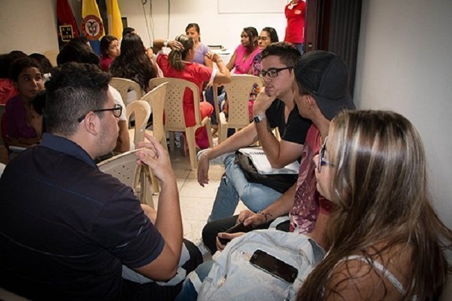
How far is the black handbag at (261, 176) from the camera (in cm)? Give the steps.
Endpoints: (234, 158), (297, 179)
Physical span ≈ 34.7 cm
Apparent span = √((297 − 234)² + (179 − 158)²) = 66 px
Focal length ≈ 340 px
Depth = focal length × physical span ÷ apparent span = 340 × 34.7 ÷ 66 = 178.8 cm
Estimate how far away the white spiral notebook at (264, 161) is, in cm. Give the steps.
Endpoints: (238, 150), (298, 173)
Physical span ≈ 35.1 cm
Apparent span = √((298 − 238)² + (173 − 150)²) = 64 px
Depth = focal length × physical span ÷ apparent span = 340 × 35.1 ÷ 64 = 186.5 cm
